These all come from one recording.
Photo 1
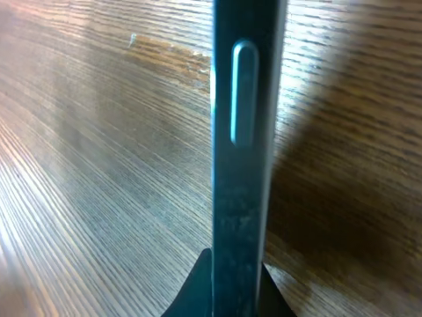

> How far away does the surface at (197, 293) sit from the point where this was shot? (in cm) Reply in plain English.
The camera is 6.4 cm from the surface at (197, 293).
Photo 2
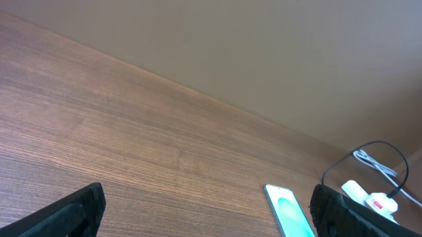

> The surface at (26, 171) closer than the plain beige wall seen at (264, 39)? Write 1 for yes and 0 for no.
1
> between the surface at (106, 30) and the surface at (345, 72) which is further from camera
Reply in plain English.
It's the surface at (345, 72).
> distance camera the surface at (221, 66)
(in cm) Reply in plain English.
Its depth is about 60.4 cm.
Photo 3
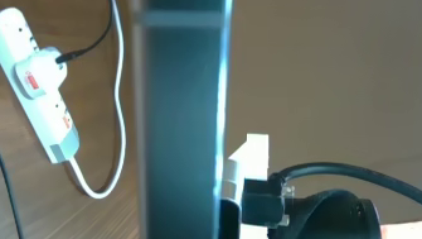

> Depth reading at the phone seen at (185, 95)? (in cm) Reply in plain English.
4.9 cm.
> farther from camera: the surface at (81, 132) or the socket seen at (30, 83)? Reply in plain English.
That's the surface at (81, 132).
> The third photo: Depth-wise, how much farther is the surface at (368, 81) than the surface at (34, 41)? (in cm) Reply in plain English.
Estimated 33.3 cm.
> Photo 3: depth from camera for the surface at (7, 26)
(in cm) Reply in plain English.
47.0 cm or so.
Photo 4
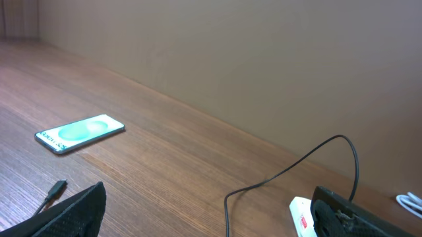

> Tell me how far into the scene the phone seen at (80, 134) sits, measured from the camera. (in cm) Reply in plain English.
Maybe 39.4 cm.
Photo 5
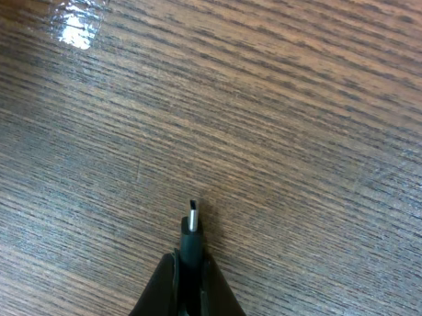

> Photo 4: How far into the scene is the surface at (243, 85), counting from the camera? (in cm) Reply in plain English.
Approximately 61.2 cm.
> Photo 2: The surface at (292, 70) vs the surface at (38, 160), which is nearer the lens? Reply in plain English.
Pretty sure it's the surface at (38, 160).
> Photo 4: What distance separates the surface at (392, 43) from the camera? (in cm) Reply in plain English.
Close to 46.1 cm.
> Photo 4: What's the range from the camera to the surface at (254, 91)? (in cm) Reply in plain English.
About 60.4 cm from the camera.
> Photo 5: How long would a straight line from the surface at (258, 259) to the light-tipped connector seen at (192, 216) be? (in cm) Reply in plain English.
Roughly 2.6 cm.
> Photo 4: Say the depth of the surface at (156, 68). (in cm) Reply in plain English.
Approximately 70.6 cm.
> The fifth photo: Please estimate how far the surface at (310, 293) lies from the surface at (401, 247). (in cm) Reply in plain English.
3.0 cm
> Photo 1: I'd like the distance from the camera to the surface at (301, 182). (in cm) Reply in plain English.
Somewhere near 10.7 cm.
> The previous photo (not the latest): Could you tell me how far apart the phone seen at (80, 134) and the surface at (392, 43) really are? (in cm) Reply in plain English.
Close to 67.1 cm.
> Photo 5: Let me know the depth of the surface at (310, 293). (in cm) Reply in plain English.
Roughly 9.7 cm from the viewpoint.
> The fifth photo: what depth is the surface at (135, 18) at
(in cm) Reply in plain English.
The surface at (135, 18) sits about 8.4 cm away.
